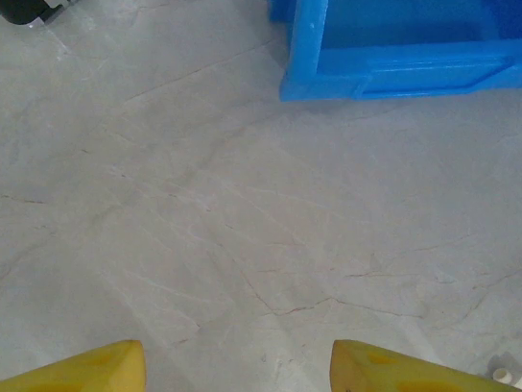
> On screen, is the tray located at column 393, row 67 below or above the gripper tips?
Above.
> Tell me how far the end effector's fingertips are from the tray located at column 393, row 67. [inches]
6.2 inches.
